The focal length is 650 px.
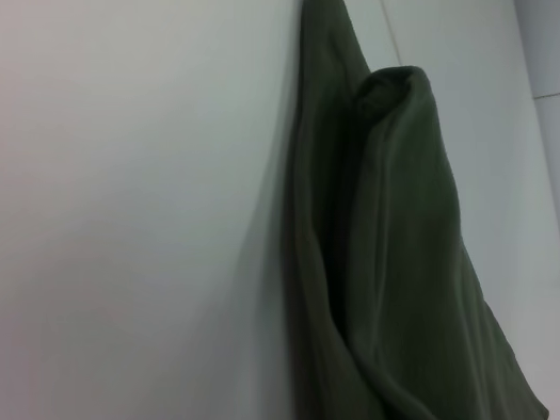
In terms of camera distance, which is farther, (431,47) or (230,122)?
(431,47)

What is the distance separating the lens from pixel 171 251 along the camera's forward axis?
0.147 meters

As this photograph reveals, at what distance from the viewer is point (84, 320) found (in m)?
0.122

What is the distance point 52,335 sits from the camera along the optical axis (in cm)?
11.5

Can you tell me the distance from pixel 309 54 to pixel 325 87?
0.013m

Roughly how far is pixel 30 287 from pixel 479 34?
540 mm

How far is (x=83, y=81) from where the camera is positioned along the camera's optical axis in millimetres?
128

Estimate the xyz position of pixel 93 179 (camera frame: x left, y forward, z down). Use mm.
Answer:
(36, 128, -6)

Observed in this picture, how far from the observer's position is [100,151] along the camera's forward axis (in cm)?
13.0

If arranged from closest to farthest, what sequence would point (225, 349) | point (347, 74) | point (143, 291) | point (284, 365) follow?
point (143, 291)
point (225, 349)
point (284, 365)
point (347, 74)

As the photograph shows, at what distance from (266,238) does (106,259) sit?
0.067m

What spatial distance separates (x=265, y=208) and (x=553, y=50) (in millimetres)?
850

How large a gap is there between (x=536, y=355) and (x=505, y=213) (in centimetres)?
17.2

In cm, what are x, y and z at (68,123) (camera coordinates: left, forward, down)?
(4.0, 12.3, -1.6)

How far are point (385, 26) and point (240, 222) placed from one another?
0.611 feet

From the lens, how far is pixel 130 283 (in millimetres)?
134

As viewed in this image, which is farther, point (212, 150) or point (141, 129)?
point (212, 150)

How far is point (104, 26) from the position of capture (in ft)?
0.443

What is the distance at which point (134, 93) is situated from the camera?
142 mm

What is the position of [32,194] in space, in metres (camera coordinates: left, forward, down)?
(0.043, 0.114, -0.003)

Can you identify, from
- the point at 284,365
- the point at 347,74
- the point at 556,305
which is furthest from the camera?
the point at 556,305

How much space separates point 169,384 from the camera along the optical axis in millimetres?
142

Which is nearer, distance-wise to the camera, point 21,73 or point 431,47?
point 21,73
